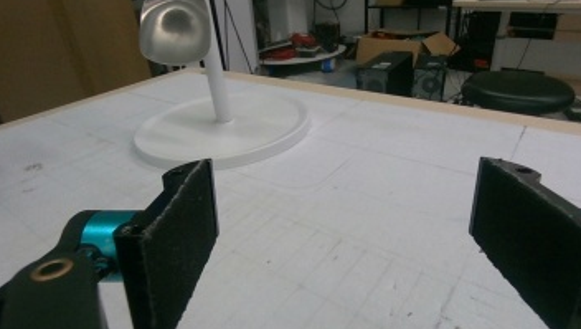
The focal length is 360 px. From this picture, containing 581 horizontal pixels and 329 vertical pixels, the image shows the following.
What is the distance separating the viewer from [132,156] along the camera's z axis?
1.317 ft

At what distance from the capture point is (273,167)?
0.348 metres

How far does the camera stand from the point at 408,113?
43.8cm

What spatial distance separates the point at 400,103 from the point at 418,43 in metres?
2.202

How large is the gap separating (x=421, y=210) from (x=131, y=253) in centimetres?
24.2

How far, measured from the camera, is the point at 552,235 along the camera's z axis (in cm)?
7.0

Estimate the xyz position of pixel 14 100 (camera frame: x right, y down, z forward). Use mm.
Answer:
(-1115, -260, 1493)

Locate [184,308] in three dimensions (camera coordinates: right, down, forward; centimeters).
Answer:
(-2.3, 3.2, 8.0)

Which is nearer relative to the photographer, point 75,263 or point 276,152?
point 75,263

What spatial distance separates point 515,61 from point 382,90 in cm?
70.1

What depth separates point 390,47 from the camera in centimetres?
250.5

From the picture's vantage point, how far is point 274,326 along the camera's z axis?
0.643ft

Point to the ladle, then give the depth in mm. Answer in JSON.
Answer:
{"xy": [174, 20], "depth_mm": 337}

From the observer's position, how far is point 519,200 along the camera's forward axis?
80mm

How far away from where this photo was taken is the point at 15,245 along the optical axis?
28.1 cm

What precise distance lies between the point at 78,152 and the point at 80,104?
20.7 centimetres

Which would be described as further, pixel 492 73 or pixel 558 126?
pixel 492 73

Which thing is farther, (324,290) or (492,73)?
(492,73)
